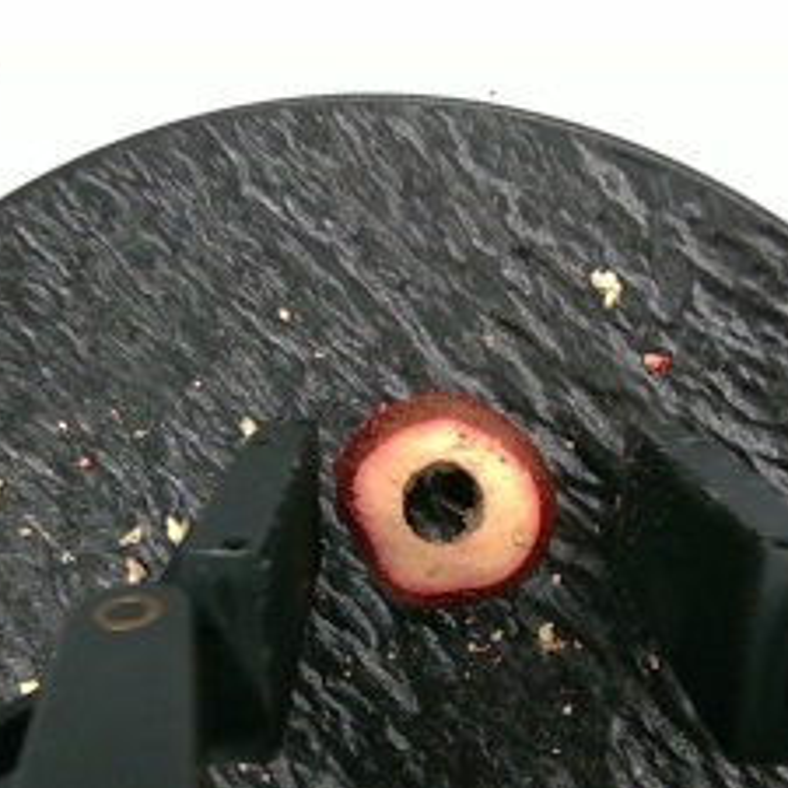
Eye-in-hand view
To move the plate at (15, 351) farther from the middle of the picture, which way would it have to go, left or right? left
Drag the plate at (15, 351) horizontally toward the nearest side edge of the frame. Which of its sides is at the back, left or right? right
